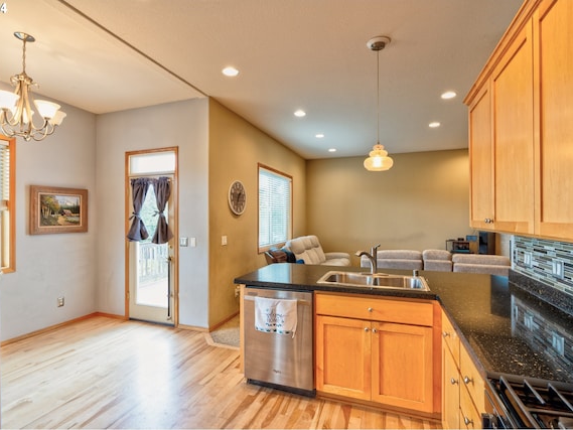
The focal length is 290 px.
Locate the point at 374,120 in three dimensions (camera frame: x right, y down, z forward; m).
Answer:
(1.34, -1.45, 4.50)

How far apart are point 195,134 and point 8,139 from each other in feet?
6.45

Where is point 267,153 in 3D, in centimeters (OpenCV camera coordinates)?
(-35, -111, 532)

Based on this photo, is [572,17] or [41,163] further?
[41,163]

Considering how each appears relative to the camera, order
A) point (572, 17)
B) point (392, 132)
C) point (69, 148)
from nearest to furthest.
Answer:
1. point (572, 17)
2. point (69, 148)
3. point (392, 132)

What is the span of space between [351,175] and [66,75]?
5804 millimetres

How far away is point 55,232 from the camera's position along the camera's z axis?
3.67 metres

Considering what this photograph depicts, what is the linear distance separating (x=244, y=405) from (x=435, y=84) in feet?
12.0

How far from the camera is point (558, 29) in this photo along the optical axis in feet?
3.79

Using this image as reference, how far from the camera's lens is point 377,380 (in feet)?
6.70

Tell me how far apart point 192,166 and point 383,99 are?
2.54 meters

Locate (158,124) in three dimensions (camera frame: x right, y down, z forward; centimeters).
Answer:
(-170, -120, 388)

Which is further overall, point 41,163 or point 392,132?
point 392,132

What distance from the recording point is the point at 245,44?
249cm

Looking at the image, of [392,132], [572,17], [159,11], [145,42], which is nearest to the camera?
[572,17]

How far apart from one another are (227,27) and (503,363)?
8.59 feet

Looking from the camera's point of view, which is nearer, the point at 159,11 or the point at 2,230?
the point at 159,11

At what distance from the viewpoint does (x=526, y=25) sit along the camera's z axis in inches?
54.7

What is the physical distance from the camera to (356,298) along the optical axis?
2.07 meters

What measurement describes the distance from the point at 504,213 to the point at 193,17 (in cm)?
243

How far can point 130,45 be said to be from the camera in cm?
250

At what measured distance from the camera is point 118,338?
3393mm

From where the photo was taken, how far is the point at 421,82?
3.23m
